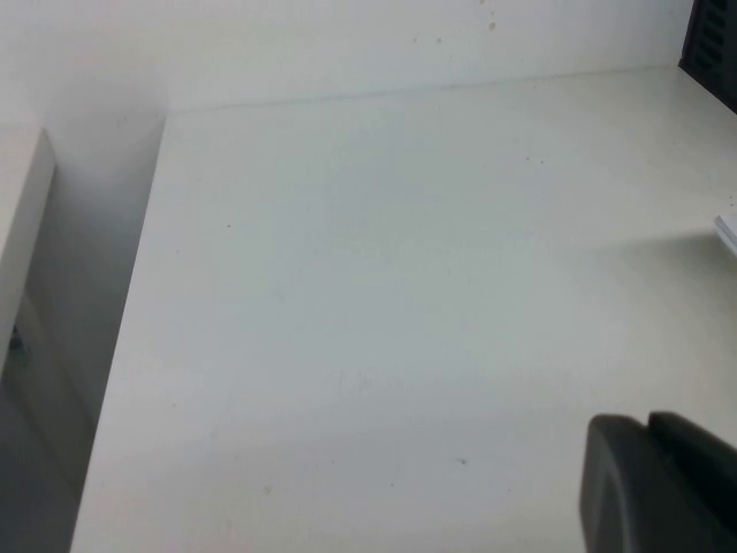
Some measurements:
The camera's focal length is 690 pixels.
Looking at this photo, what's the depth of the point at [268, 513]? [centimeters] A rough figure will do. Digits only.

29

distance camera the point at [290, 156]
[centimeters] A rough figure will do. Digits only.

52

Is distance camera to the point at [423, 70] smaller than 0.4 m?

No.

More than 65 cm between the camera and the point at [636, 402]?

No.

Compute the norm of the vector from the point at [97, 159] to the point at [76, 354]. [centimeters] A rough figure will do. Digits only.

24

